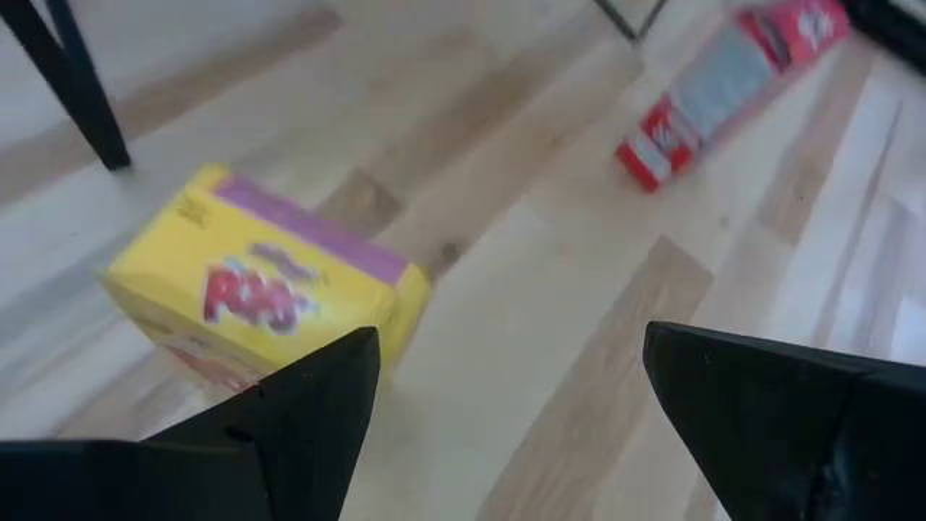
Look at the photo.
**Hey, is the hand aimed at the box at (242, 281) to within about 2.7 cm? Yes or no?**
no

